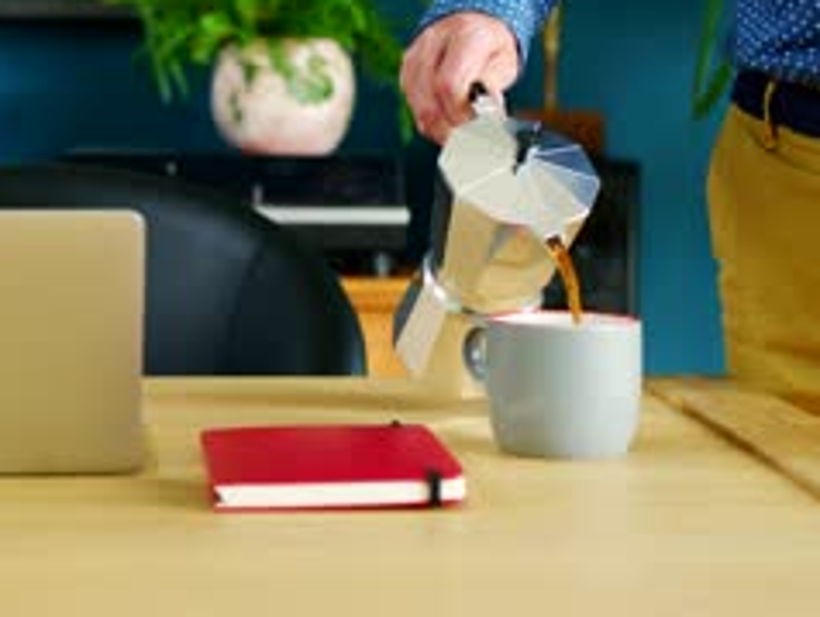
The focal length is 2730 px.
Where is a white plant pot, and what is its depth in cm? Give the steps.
Location: (284, 101)
Edge pixels: (211, 98), (353, 94)
Span in pixels = √((353 - 211)² + (98 - 94)²) = 142 px
Real span ≈ 19.7 cm
Depth = focal length × real span / span in pixels = 2730 × 19.7 / 142 = 378.7 cm
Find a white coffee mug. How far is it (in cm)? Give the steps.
Location: (563, 384)
Edge pixels: (477, 349), (639, 408)
Span in pixels = √((639 - 477)² + (408 - 349)²) = 172 px
Real span ≈ 10.1 cm
Depth = focal length × real span / span in pixels = 2730 × 10.1 / 172 = 160.3 cm
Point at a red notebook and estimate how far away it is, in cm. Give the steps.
Location: (329, 467)
Edge pixels: (208, 467), (459, 470)
Span in pixels = √((459 - 208)² + (470 - 467)²) = 251 px
Real span ≈ 13.9 cm
Depth = focal length × real span / span in pixels = 2730 × 13.9 / 251 = 151.2 cm
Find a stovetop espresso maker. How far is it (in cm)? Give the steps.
Location: (490, 239)
Edge pixels: (425, 377), (539, 125)
Span in pixels = √((539 - 425)² + (377 - 125)²) = 277 px
Real span ≈ 16.8 cm
Depth = focal length × real span / span in pixels = 2730 × 16.8 / 277 = 165.6 cm
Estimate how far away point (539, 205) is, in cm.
162.2
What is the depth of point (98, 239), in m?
1.48
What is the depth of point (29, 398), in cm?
152.1
